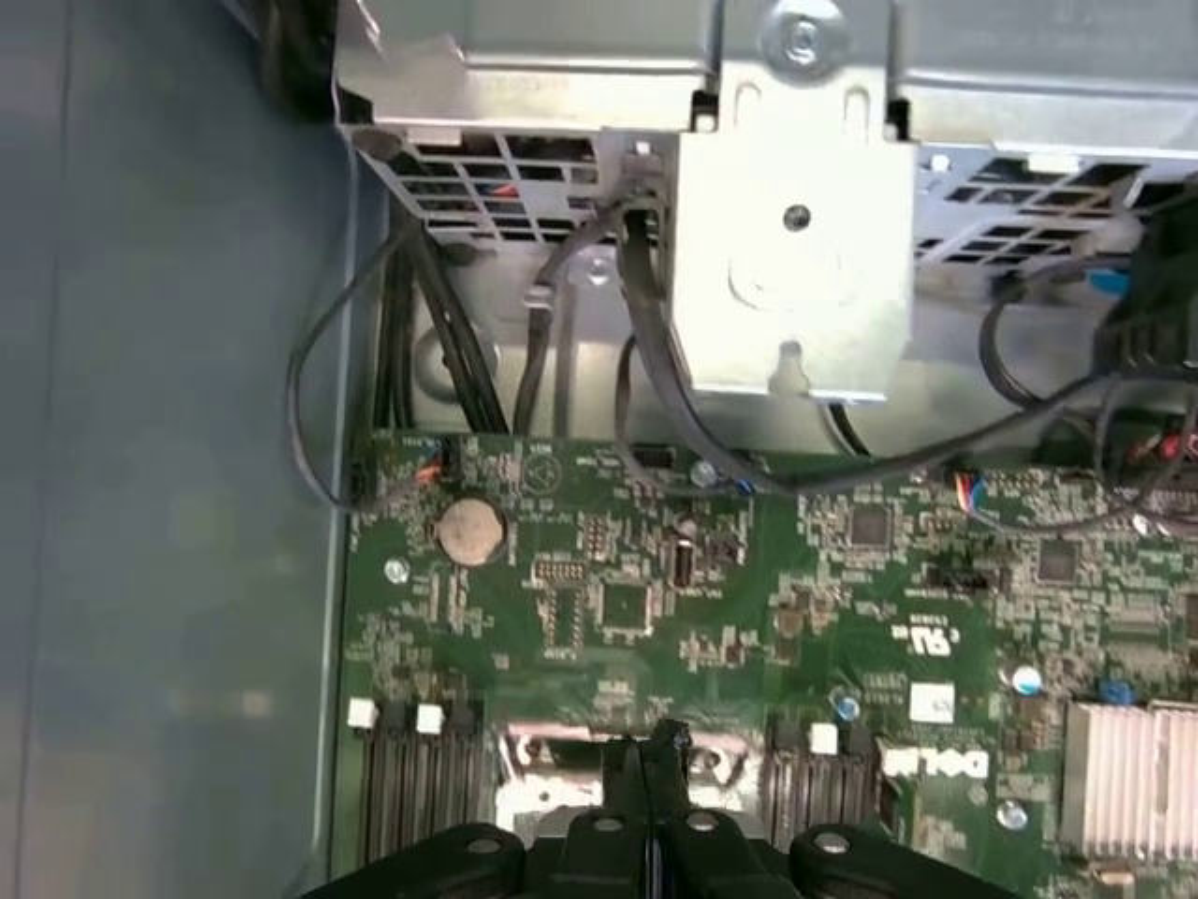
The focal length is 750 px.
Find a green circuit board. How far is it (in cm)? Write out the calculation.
Pixel: (738, 617)
Edge pixels: (352, 540), (1066, 706)
Size in pixels = sqrt((1066 - 352)^2 + (706 - 540)^2) = 733 px
Real size ≈ 23.1 cm
Depth = focal length * real size / size in pixels = 750 * 23.1 / 733 = 23.6 cm
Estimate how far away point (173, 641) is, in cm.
15.2
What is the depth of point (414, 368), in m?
0.254
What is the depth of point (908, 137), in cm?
15.3
